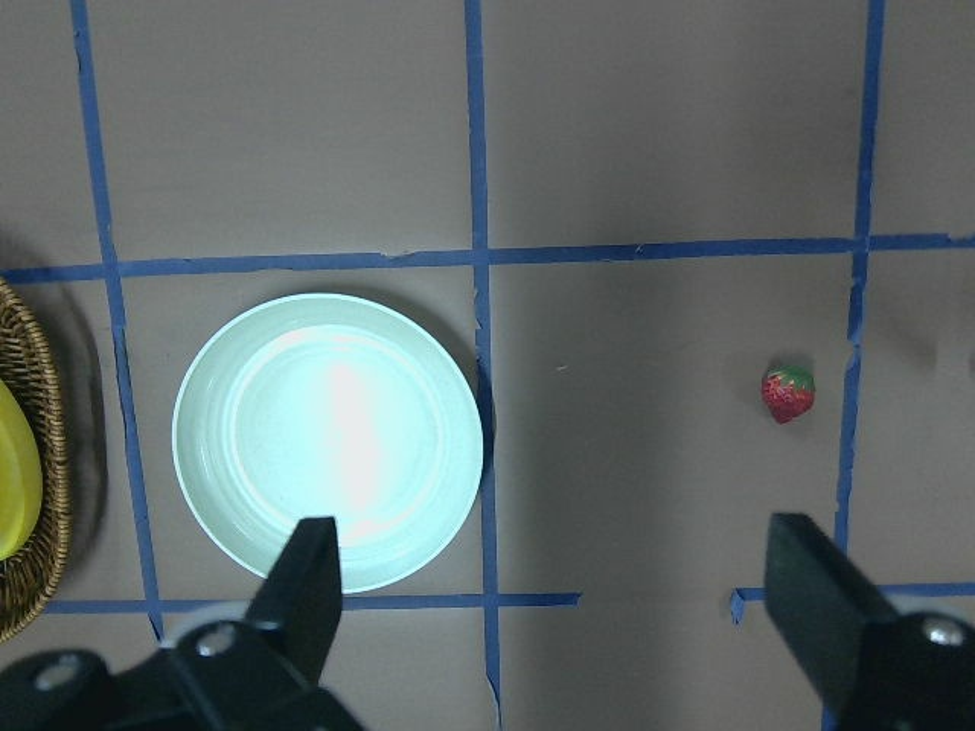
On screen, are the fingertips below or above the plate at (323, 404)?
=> Below.
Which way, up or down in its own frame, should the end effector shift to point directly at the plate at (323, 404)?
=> Down.
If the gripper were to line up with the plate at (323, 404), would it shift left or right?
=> Left.
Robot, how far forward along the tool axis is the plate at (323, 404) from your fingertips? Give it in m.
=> Approx. 0.297 m.
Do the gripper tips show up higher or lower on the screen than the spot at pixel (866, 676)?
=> Higher.
